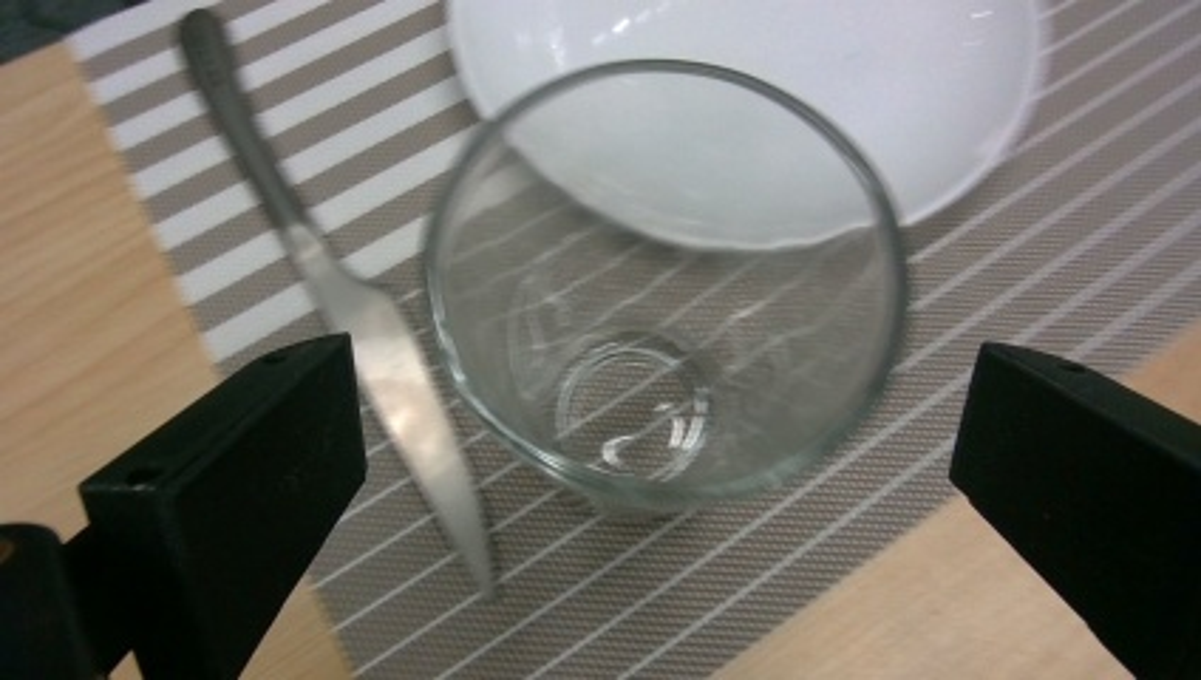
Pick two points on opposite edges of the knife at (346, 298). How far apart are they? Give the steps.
Actual span ≈ 1.7 cm
Opposite edges: (320, 314), (369, 286)
Span in the image = √((369 - 320)² + (314 - 286)²) = 56 px
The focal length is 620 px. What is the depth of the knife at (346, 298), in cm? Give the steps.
Distance = focal length · actual span / span in the image = 620 · 1.7 / 56 = 18.8 cm
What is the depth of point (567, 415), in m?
0.182
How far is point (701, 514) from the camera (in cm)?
17.4
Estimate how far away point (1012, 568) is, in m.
0.169
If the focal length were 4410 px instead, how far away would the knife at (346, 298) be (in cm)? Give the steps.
Distance = focal length · actual span / span in the image = 4410 · 1.7 / 56 = 133.9 cm
